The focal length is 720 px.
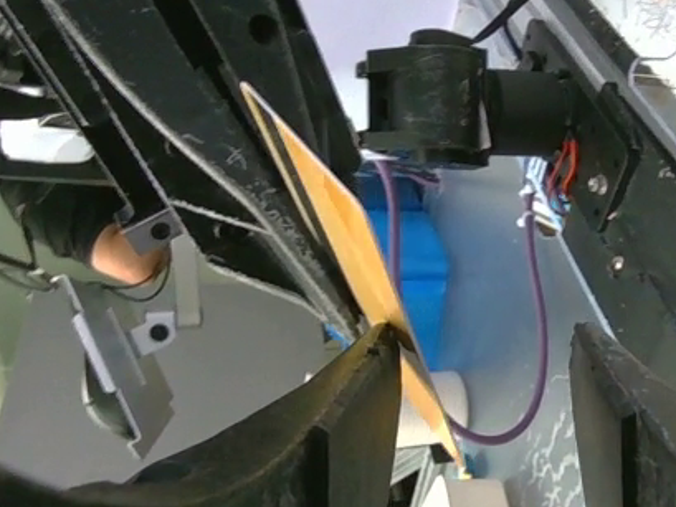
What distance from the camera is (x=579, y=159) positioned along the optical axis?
0.49 meters

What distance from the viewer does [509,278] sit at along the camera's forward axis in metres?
0.65

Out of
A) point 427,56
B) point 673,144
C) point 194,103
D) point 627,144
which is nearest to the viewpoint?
point 194,103

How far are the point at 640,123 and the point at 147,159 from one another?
32.3cm

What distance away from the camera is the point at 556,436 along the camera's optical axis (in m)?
0.55

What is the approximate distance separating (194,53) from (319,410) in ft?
0.41

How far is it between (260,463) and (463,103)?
408 millimetres

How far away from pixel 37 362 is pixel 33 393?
0.439ft

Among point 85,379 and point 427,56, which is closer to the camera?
point 427,56

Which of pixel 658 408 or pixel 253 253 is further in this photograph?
pixel 253 253

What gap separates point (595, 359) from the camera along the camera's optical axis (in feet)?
0.36

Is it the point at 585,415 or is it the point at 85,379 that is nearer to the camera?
the point at 585,415

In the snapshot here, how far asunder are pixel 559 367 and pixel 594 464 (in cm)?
46.2

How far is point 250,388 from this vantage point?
99.37 inches

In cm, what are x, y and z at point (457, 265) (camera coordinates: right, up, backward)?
(13.5, -1.3, -79.6)

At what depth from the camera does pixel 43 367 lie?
2.66m

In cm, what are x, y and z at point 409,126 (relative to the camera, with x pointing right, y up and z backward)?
(4.7, 8.3, -46.4)

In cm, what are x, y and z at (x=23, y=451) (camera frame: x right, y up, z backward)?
(-93.1, -60.3, -241.8)

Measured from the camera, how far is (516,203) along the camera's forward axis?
2.045 feet

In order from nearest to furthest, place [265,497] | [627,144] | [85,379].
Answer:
[265,497], [627,144], [85,379]

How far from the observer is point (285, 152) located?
0.17 metres

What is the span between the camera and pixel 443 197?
2.762ft

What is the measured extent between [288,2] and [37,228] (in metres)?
0.80
